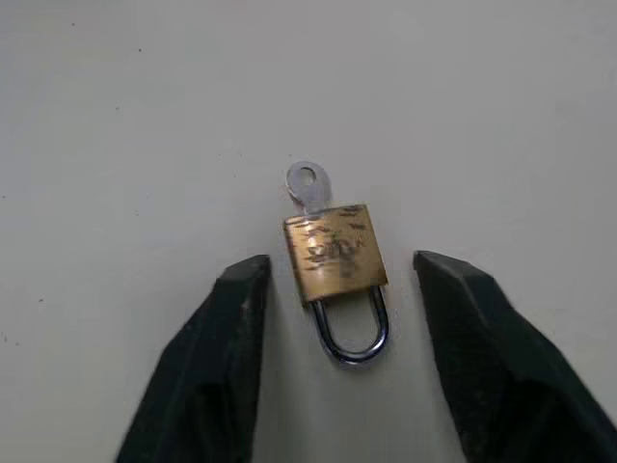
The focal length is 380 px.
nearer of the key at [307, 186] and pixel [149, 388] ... pixel [149, 388]
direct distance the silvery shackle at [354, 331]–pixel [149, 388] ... 5.9 cm
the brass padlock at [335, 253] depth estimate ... 9.9 cm
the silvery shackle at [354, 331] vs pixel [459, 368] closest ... pixel [459, 368]
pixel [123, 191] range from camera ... 10.9 cm
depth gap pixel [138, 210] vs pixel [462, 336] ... 3.3 cm
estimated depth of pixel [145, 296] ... 10.3 cm
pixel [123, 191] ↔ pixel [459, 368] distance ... 9.8 cm
